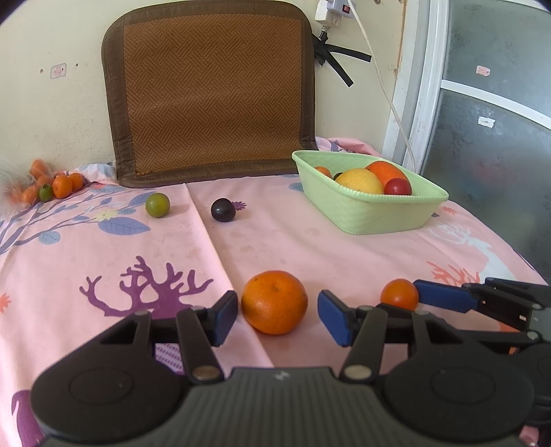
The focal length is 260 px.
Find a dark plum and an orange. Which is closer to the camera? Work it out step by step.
Dark plum: at (223, 209), depth ≈ 25.0 cm
Orange: at (274, 307), depth ≈ 13.8 cm
Depths: 13.8 < 25.0
Answer: orange
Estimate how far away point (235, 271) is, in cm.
19.6
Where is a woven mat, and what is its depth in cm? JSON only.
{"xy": [209, 90], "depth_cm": 37.0}
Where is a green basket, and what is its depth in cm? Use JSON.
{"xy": [365, 213], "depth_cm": 23.7}
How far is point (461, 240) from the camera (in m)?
0.283
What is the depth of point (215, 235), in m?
0.236
